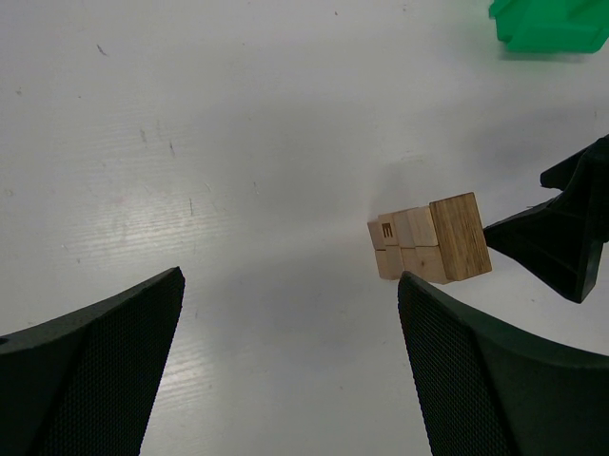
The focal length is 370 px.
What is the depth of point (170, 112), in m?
0.355
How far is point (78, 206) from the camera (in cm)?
33.4
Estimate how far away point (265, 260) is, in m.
0.368
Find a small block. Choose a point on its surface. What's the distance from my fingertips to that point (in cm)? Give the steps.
Where the fingertips would meet: pixel (288, 274), depth ~ 14.9 cm
Small block: pixel (420, 218), depth ~ 28.4 cm
Ahead = object depth - fingertip depth = 28.4 - 14.9 = 13.5 cm
Right of the fingertips ~ 9.5 cm
Down from the fingertips ~ -2.7 cm
Total distance = sqrt(ahead**2 + right**2 + down**2) = sqrt(13.5**2 + 9.5**2 + (-2.7)**2) = 16.7 cm
